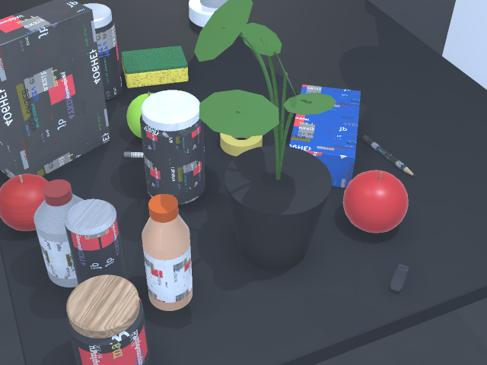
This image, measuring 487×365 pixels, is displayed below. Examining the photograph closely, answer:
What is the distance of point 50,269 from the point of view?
2.454 feet

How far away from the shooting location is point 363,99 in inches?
42.38

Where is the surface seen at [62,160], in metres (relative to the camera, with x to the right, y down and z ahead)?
(-0.259, -0.032, 0.924)

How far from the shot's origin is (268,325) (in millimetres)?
723

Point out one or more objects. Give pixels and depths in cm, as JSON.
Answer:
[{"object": "box", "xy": [330, 132], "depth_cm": 90.8}, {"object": "plug", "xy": [399, 278], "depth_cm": 76.9}]

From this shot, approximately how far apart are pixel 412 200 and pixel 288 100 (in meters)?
0.326

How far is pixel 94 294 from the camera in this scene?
0.620m

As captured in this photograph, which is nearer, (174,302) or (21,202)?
(174,302)

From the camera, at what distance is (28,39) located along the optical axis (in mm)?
790

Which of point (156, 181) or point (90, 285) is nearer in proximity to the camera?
point (90, 285)

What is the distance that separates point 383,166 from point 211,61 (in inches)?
15.44

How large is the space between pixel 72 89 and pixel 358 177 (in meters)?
0.401

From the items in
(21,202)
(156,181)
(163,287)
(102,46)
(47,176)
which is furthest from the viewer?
(102,46)

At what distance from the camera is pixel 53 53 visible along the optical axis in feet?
2.713

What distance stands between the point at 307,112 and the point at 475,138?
1.625 feet

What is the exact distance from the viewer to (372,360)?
1.523 m

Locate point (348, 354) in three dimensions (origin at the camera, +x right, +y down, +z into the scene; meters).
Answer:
(0.250, 0.409, 1.533)

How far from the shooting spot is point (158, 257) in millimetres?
678
